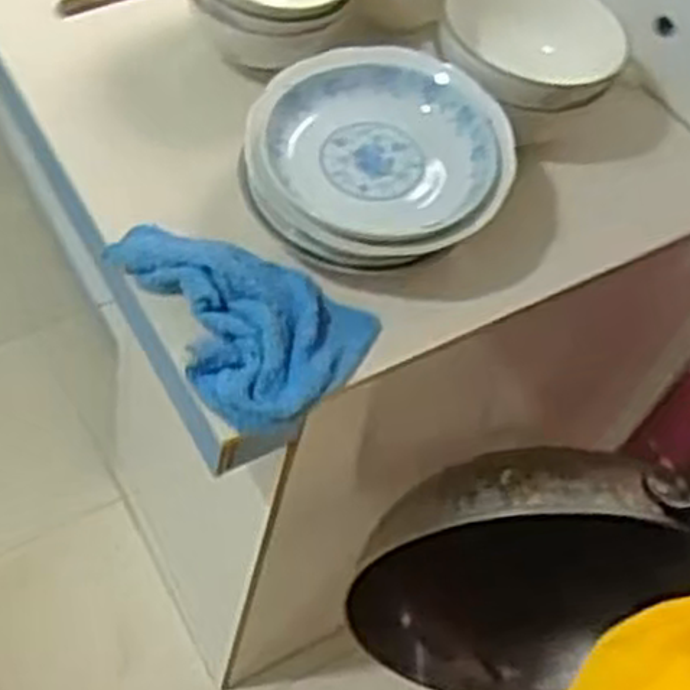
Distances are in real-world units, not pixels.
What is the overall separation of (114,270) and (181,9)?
319mm

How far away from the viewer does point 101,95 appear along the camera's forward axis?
0.88 metres

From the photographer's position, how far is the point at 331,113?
830 millimetres

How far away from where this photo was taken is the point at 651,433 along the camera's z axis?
4.057 ft

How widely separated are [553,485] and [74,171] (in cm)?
44.9

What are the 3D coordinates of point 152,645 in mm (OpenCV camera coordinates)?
(-247, 372, 1354)

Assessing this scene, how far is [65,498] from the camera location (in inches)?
56.05

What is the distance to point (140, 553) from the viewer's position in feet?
4.64

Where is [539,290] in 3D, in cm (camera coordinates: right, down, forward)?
(14.9, -4.7, 85.9)

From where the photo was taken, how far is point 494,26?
0.93 metres

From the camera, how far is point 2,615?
1.33 m

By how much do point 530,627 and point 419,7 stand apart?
0.54m

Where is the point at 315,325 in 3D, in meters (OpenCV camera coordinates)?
(-0.023, -0.016, 0.769)

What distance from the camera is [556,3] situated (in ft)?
2.99

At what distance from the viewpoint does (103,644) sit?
1343 mm
